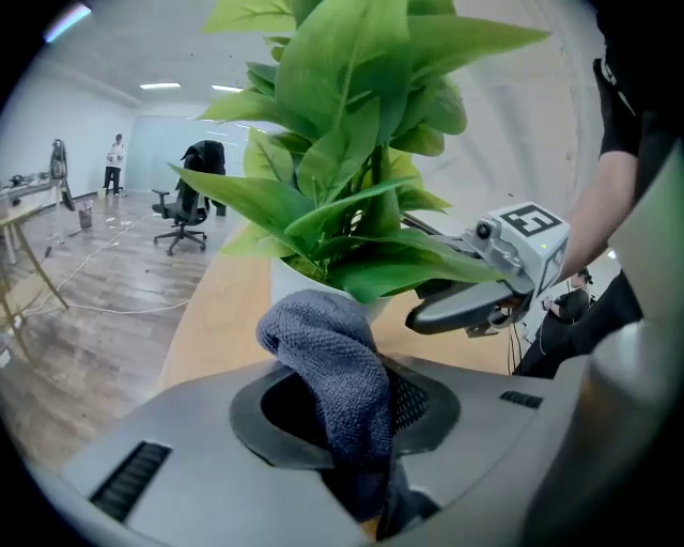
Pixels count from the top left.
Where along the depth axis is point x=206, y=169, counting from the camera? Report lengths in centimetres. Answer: Around 109.0 centimetres.
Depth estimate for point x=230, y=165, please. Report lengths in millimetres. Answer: Around 3658 millimetres.
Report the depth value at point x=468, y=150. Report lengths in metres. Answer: Around 3.017 metres.
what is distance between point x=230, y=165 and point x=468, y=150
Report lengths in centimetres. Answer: Around 668.8 centimetres.
